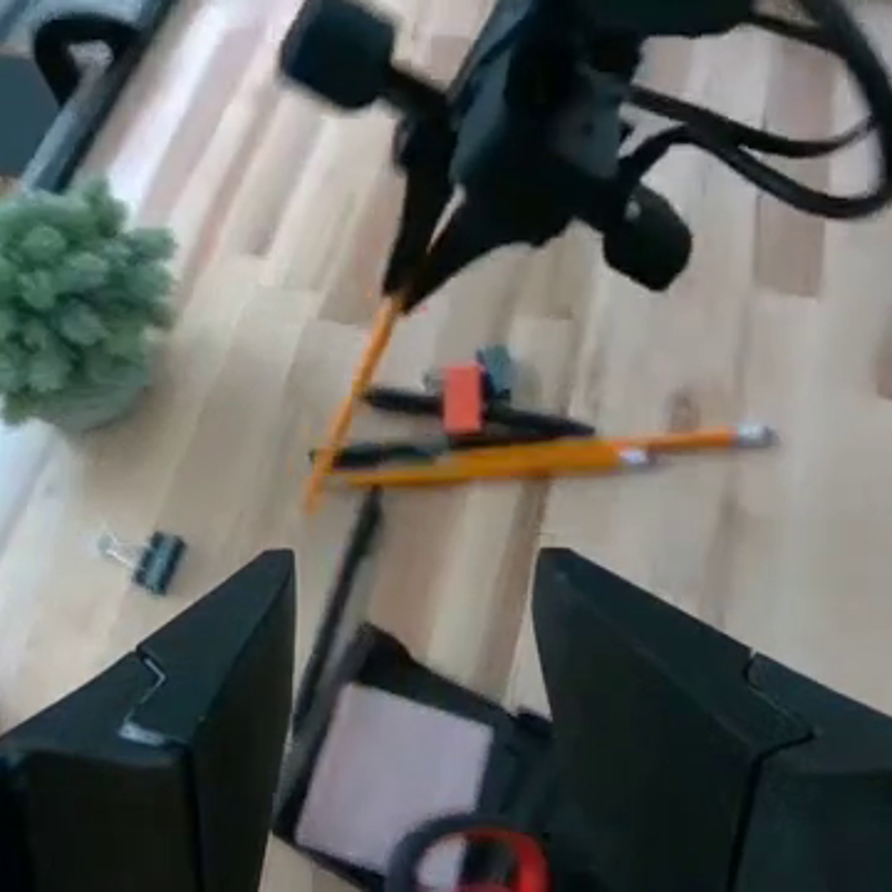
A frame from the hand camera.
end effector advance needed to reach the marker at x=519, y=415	35.1cm
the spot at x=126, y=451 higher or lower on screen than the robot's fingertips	higher
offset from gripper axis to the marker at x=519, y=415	8.3cm right; 8.4cm down
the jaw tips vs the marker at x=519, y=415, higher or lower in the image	lower
